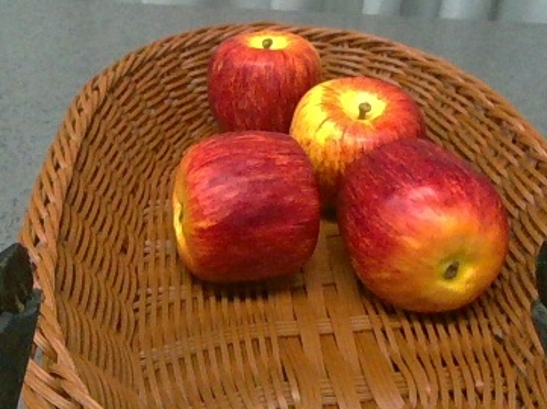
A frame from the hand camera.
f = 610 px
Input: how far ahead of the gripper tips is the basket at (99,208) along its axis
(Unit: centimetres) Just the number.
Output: 15.2
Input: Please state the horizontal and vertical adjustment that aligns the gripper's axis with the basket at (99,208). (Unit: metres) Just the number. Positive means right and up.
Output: (-0.065, -0.109)
